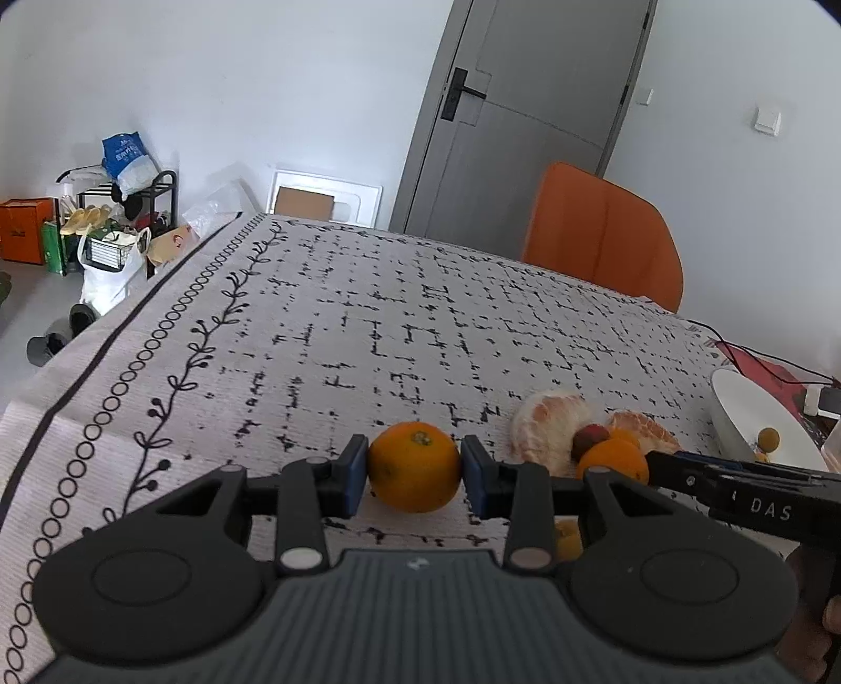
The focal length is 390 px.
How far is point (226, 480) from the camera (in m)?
0.084
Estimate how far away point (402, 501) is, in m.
0.129
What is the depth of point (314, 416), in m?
0.191
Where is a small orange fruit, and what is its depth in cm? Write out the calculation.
Position in the image: (413, 461)
Opposite edges: (414, 422), (414, 512)
Size in the image = 512 - 422 = 90 px
True size ≈ 3.2 cm
Depth = focal length · true size / size in the image = 390 · 3.2 / 90 = 13.9 cm
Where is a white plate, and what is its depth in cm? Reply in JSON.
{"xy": [742, 407], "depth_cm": 31.3}
